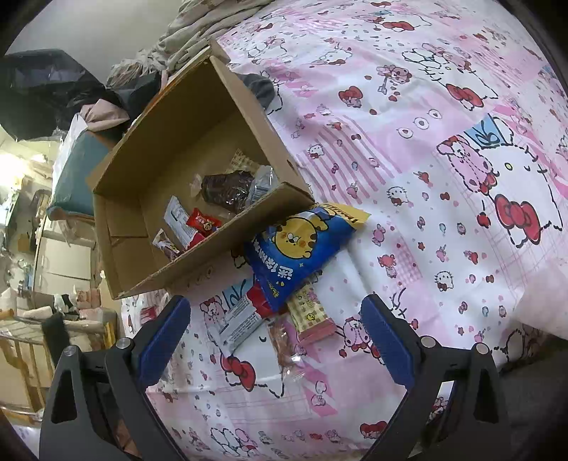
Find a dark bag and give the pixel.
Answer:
[46, 84]

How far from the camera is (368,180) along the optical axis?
0.184 metres

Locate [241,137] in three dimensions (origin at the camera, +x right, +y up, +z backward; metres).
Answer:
(-0.044, 0.129, -0.264)

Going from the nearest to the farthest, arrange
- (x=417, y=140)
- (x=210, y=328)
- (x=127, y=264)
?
(x=417, y=140)
(x=210, y=328)
(x=127, y=264)

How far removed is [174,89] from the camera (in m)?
0.190

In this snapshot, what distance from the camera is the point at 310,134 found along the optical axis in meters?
0.236

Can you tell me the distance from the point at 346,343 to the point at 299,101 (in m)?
0.283

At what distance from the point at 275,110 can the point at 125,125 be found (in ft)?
2.979

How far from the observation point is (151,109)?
0.651 ft

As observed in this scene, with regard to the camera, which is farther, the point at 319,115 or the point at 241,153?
the point at 241,153

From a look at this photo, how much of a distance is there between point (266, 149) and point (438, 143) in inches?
6.33

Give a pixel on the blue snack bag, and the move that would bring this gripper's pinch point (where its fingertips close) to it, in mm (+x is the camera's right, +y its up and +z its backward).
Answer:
[294, 248], offset (15, 26, -47)

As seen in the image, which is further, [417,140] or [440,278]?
[417,140]

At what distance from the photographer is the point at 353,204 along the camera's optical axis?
19.2 cm

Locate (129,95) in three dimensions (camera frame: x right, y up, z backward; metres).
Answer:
(-0.610, 0.591, -0.621)

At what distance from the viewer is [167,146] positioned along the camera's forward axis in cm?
27.2

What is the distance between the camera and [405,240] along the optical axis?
159mm

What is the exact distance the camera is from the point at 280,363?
19.4 centimetres

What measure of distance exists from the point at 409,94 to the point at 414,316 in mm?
224

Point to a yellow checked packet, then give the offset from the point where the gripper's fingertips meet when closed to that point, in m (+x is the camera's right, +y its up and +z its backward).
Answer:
[312, 315], offset (0.032, -0.032, -0.050)
